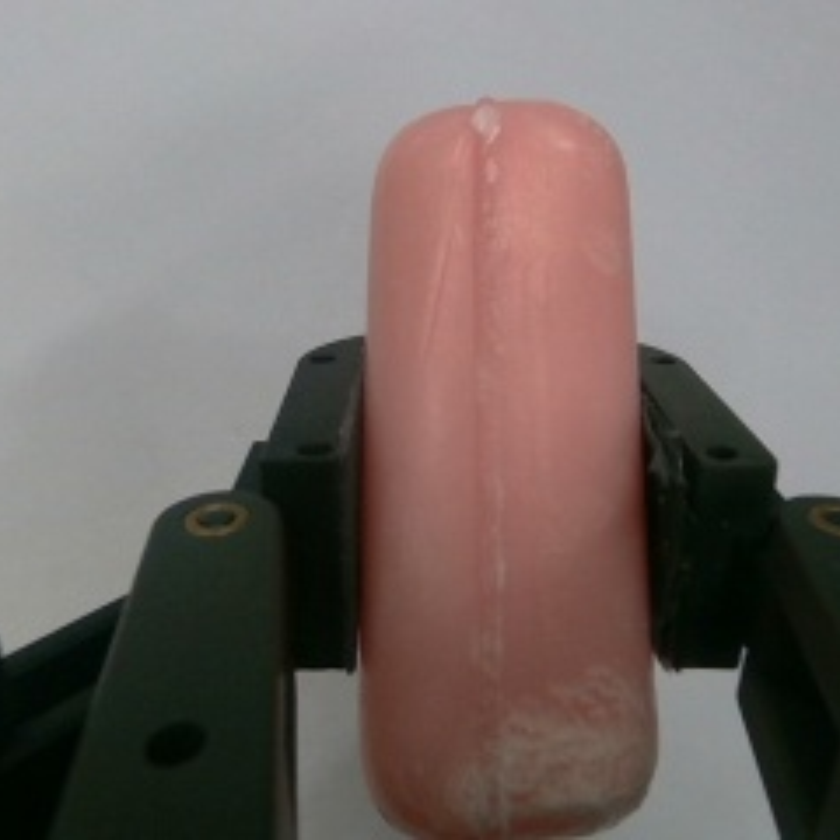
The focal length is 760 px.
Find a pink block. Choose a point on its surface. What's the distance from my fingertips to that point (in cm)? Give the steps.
Where the fingertips would meet: pixel (471, 387), depth ≈ 10.8 cm
Pink block: pixel (505, 663), depth ≈ 7.5 cm
Ahead = object depth - fingertip depth = 7.5 - 10.8 = -3.3 cm
Right of the fingertips ≈ 0.2 cm
Down from the fingertips ≈ 2.9 cm
Total distance = √(ahead² + right² + down²) = √((-3.3)² + 0.2² + 2.9²) = 4.4 cm
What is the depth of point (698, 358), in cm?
19.2
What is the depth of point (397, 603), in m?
0.08
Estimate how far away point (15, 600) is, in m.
0.16
